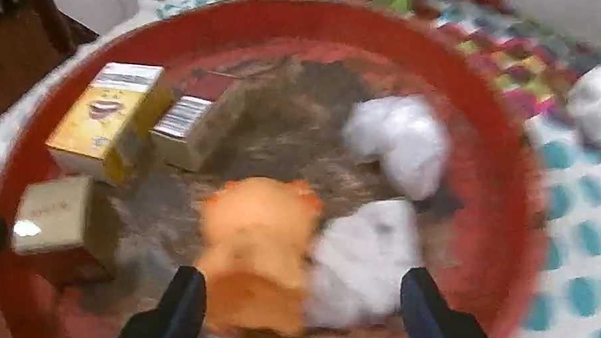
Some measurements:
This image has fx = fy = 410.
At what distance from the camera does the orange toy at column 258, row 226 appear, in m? approximately 0.171m
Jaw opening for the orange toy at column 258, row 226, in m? approximately 0.042m
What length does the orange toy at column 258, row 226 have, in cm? approximately 6.7cm
